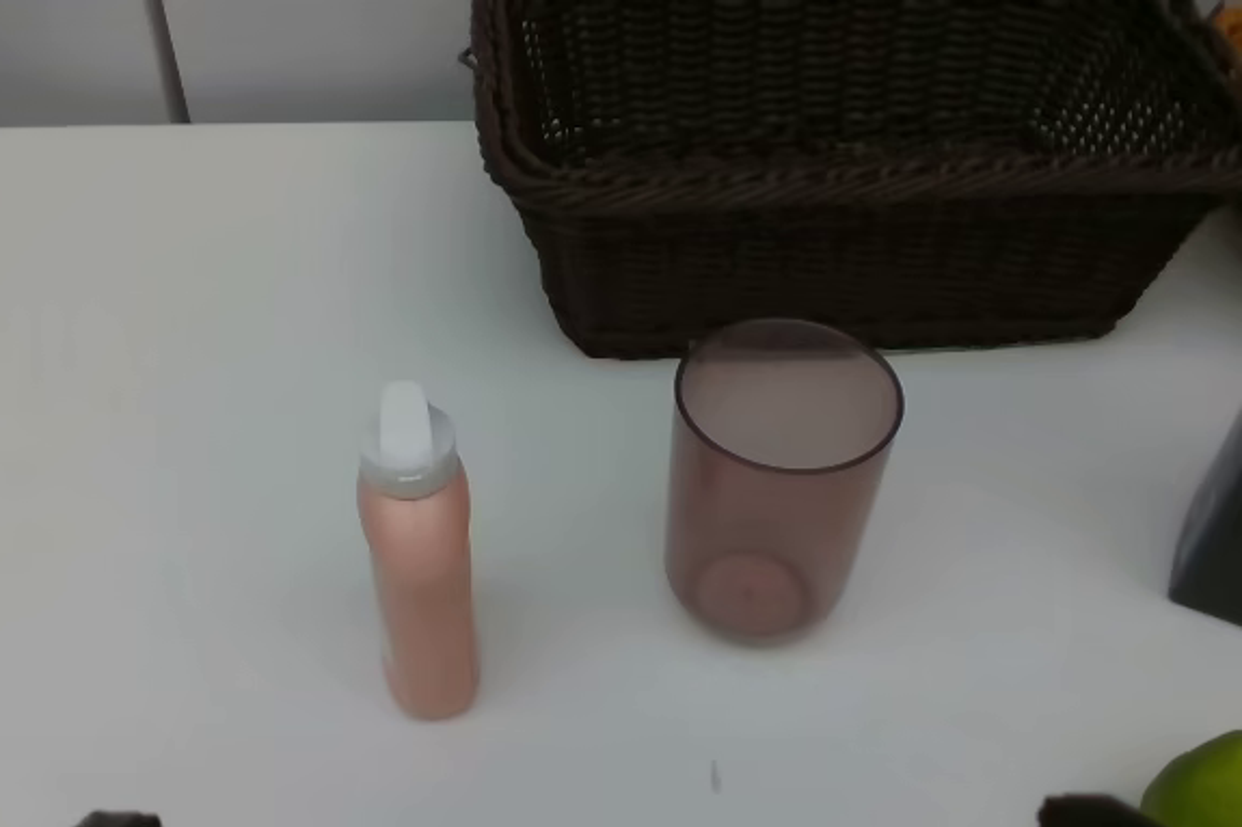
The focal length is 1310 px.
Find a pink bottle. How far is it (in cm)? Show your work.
Location: (417, 562)
Endpoints: (371, 555), (470, 545)
Size in the image = sqrt((470 - 371)**2 + (555 - 545)**2) = 100 px
Actual size ~ 2.9 cm
Depth = focal length * actual size / size in the image = 1310 * 2.9 / 100 = 38.0 cm
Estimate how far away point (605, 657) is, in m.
0.457
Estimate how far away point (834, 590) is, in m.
0.444
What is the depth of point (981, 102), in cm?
64.1
